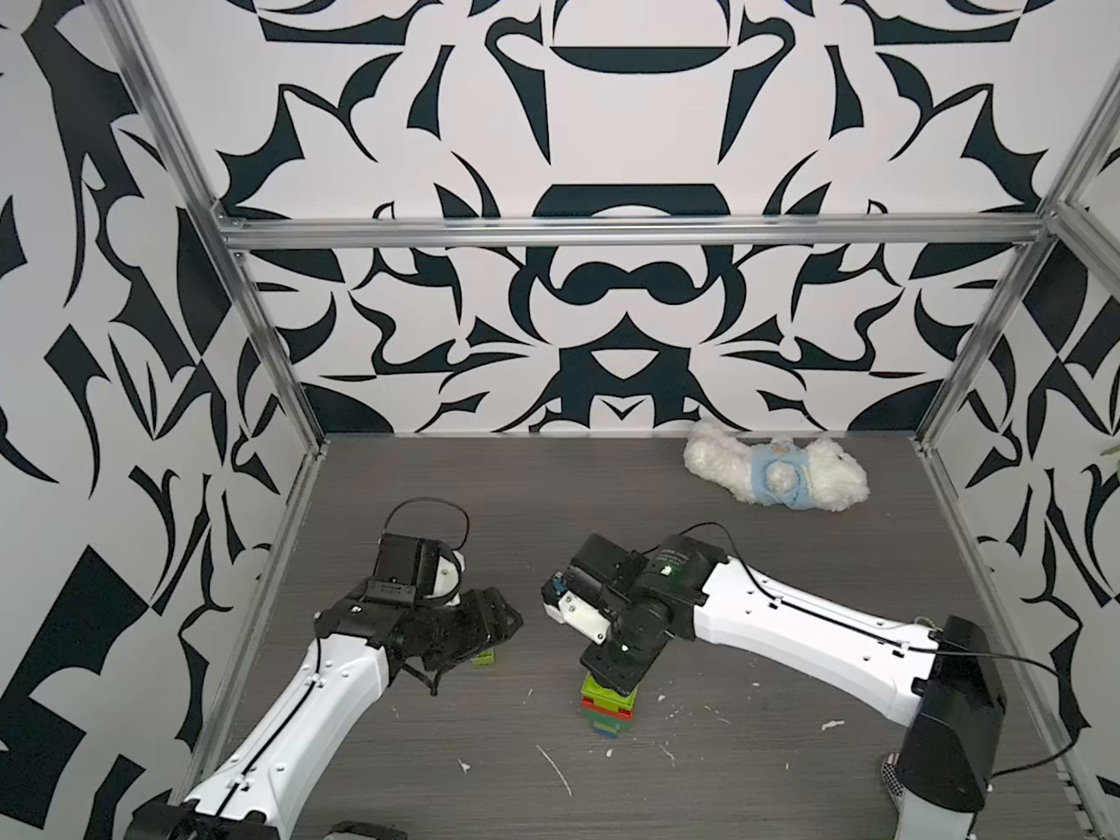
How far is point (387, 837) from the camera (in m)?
0.662
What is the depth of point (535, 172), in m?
0.896
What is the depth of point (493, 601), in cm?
75.8
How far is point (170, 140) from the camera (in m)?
0.828
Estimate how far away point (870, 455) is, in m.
1.233
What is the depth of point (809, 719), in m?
0.893
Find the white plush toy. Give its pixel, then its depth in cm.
(819, 474), 105.4 cm
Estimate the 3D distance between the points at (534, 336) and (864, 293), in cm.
54.5
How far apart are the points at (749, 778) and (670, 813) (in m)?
0.113
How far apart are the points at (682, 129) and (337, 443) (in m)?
0.810
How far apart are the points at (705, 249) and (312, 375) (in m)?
0.710
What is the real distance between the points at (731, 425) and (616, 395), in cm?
24.0
